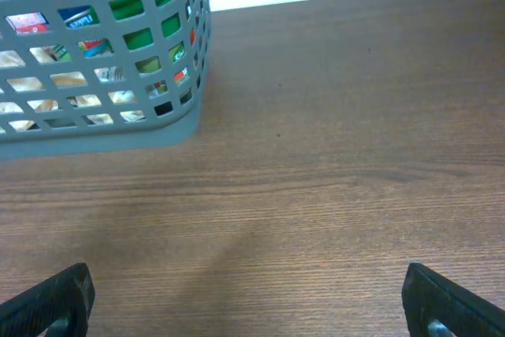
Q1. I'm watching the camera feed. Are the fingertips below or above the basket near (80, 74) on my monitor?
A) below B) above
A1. A) below

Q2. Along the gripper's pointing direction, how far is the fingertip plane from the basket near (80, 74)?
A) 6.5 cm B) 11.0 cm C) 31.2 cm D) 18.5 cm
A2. D) 18.5 cm

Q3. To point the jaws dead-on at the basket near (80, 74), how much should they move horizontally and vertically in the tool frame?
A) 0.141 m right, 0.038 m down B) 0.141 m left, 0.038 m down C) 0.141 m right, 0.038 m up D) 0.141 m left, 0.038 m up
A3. D) 0.141 m left, 0.038 m up

